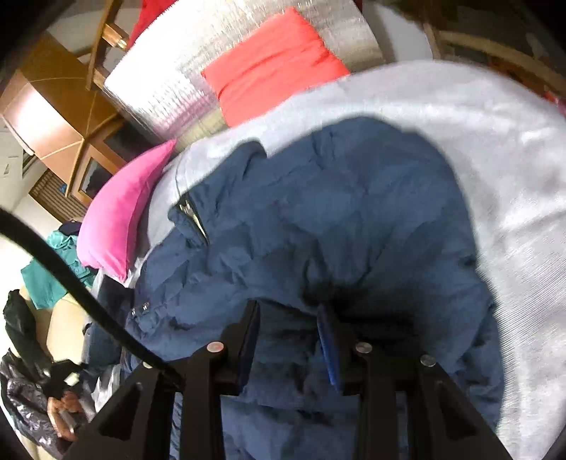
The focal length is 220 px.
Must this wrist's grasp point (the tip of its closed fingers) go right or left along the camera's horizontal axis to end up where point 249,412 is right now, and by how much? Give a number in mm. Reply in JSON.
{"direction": "left", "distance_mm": 27}

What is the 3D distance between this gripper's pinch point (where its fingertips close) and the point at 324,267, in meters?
0.037

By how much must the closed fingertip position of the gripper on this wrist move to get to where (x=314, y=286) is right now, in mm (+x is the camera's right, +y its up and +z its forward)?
(18, 12, 11)

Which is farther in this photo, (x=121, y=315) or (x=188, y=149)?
(x=188, y=149)

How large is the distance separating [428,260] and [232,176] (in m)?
0.247

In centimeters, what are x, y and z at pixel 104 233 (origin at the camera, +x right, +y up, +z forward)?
(-45.3, 3.9, 40.0)

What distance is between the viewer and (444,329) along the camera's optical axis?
82 mm

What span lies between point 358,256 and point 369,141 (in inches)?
4.20

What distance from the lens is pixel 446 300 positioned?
0.086m

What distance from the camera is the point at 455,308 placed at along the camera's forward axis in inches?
3.21

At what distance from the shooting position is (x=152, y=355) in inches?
2.37

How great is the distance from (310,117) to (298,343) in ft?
1.102

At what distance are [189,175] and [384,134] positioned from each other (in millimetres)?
446

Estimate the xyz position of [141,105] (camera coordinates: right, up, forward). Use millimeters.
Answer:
(-630, 623, 634)

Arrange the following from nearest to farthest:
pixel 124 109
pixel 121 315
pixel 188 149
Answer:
pixel 121 315, pixel 188 149, pixel 124 109

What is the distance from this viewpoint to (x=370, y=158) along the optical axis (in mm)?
156

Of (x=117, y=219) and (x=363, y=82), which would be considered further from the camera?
(x=117, y=219)

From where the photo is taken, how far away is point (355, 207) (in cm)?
15.1

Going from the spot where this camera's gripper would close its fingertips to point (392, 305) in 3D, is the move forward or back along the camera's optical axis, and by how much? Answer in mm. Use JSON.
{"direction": "back", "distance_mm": 26}

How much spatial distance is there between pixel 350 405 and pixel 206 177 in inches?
12.25

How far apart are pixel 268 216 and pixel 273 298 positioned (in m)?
0.083

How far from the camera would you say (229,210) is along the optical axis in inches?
9.80

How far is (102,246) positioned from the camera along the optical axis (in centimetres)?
39.8

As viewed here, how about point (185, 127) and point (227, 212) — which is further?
point (185, 127)

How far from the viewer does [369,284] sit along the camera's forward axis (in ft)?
0.385

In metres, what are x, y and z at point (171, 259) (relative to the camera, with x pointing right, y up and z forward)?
(-0.178, -0.016, 0.304)

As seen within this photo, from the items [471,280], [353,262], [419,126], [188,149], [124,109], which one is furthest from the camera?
[124,109]
